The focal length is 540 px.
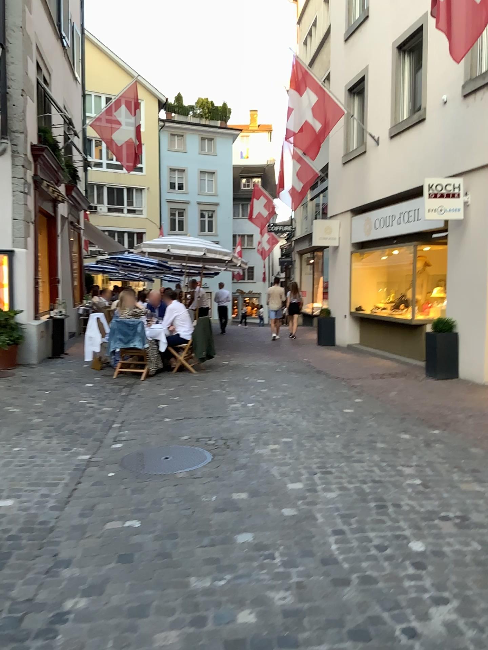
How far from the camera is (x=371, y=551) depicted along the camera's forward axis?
2.79 meters

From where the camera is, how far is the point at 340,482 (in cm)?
376

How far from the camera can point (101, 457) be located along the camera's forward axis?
4246 millimetres

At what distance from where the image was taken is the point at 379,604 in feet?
7.61

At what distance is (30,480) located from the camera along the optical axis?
3752mm

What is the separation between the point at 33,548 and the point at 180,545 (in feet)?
2.53

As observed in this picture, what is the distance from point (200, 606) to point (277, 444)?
2.34 m

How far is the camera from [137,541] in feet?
9.51

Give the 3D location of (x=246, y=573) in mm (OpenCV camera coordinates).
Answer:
(17, 1219, 2562)

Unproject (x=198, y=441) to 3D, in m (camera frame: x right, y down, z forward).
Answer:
(-0.39, 1.07, 4.66)

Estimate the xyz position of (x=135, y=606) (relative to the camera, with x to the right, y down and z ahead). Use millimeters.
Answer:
(-465, 1242, 2312)

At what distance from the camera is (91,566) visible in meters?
2.65

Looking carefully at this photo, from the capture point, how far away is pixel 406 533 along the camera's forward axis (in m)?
3.00

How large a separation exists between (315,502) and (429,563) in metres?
0.87

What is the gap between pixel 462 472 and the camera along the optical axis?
4.05m
